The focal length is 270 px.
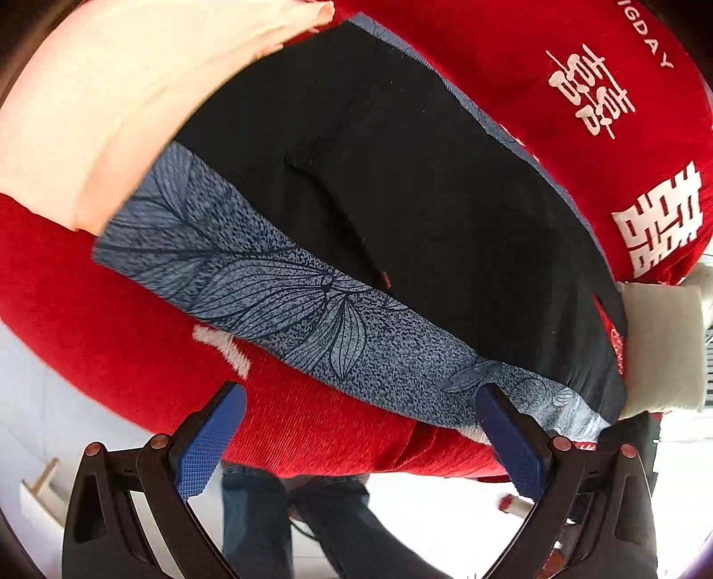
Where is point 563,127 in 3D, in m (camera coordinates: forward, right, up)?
(0.291, 0.347, 0.296)

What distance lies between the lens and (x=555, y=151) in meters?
0.338

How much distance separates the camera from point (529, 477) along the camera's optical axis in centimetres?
6.3

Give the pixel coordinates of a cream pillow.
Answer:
(664, 348)

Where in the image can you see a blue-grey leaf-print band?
(285,290)

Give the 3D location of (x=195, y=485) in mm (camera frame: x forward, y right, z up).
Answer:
(63, -52, -59)

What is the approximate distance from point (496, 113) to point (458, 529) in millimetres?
1305

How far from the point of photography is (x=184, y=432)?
0.227ft

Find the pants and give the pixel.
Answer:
(401, 201)

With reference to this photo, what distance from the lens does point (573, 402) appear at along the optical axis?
7.78 inches

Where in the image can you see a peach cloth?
(112, 112)

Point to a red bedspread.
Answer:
(112, 321)

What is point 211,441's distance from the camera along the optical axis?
3.05 inches

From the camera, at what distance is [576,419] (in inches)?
8.33

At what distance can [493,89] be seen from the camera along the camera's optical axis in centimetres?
29.2

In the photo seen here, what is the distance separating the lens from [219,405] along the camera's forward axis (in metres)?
0.085

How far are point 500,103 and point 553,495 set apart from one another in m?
0.490
